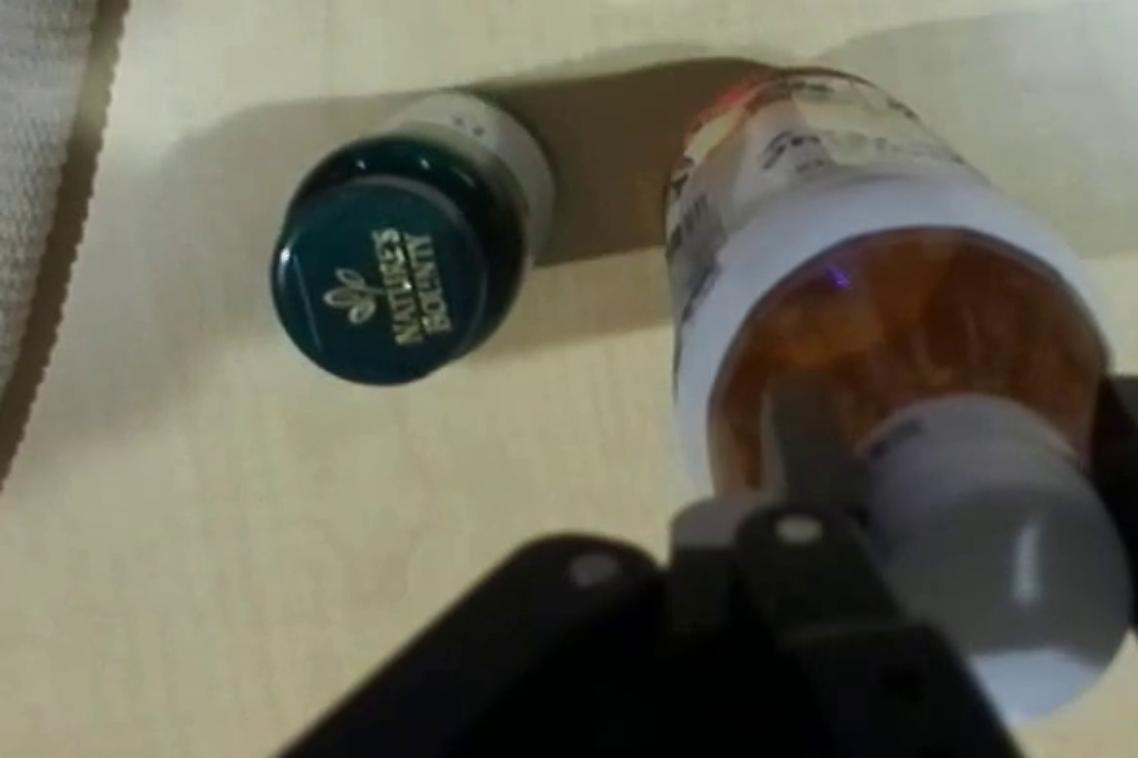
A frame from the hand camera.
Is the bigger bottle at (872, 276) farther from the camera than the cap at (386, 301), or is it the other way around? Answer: The cap.
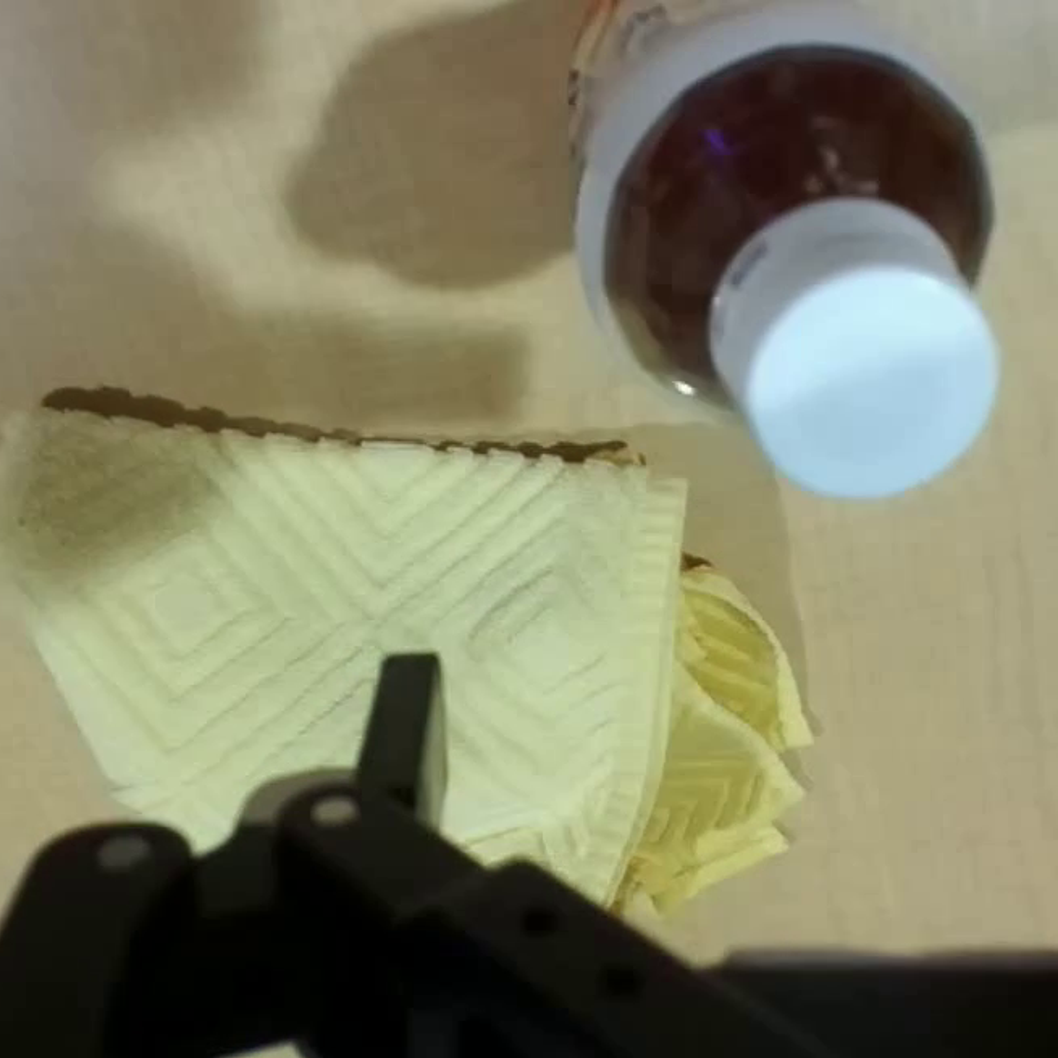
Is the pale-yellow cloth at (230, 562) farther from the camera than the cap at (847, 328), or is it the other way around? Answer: The pale-yellow cloth.
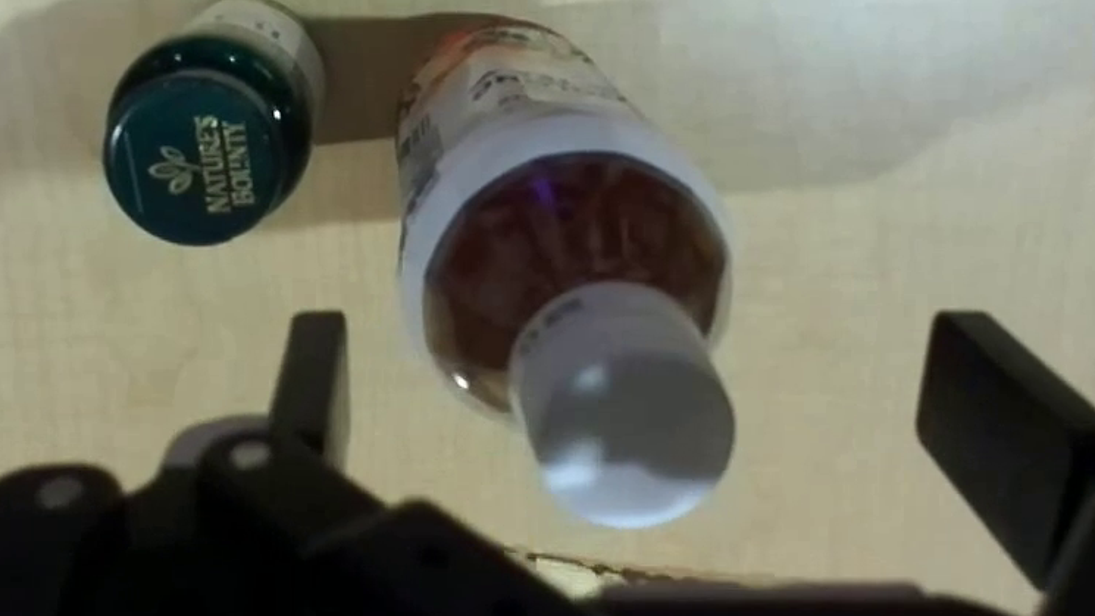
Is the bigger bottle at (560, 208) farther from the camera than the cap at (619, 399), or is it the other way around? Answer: The bigger bottle.
